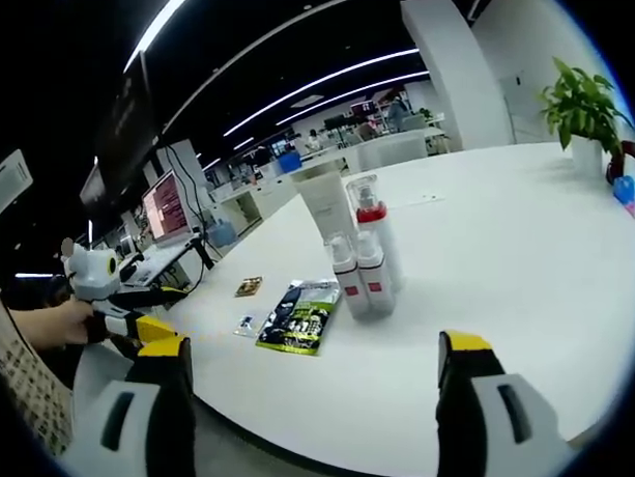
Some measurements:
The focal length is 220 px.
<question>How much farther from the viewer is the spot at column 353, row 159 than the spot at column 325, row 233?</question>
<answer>About 213.0 cm further away.</answer>
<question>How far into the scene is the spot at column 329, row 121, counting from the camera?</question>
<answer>That's 486.5 cm.</answer>
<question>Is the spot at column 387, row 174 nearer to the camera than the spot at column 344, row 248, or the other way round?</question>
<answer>That would be the spot at column 344, row 248.</answer>
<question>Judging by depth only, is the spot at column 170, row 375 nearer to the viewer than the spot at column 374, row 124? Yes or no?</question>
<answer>Yes</answer>
